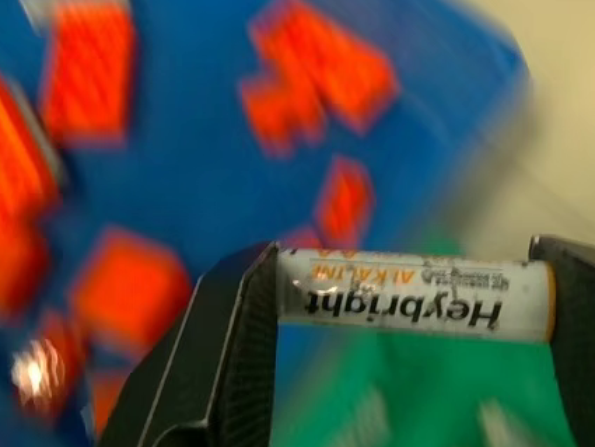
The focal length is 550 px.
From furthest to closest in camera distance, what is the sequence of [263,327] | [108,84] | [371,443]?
[108,84]
[371,443]
[263,327]

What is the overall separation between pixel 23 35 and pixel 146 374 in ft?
0.808

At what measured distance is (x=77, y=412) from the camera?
0.202 meters

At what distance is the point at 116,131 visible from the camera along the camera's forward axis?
245mm

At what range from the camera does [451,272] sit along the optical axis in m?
0.093

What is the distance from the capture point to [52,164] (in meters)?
0.235

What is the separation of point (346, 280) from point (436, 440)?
0.142 metres

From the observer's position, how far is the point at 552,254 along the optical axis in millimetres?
91

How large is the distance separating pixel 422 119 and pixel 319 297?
0.582ft

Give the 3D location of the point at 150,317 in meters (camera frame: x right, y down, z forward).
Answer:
(-0.052, 0.033, 0.199)

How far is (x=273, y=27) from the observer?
264mm

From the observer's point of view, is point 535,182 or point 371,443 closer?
point 371,443

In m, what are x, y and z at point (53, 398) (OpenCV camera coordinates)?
(-0.087, 0.062, 0.201)

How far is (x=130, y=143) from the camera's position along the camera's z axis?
0.800 feet

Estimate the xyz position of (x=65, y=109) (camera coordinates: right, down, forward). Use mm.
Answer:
(-101, -50, 245)

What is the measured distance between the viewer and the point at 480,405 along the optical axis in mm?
213

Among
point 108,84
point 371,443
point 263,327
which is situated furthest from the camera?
point 108,84

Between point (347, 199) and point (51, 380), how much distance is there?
13.5cm

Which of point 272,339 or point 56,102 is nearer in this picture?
point 272,339

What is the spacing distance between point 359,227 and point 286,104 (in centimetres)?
6.5

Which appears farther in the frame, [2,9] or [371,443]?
[2,9]

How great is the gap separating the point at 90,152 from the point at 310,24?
0.116m

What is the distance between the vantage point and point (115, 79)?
251 mm
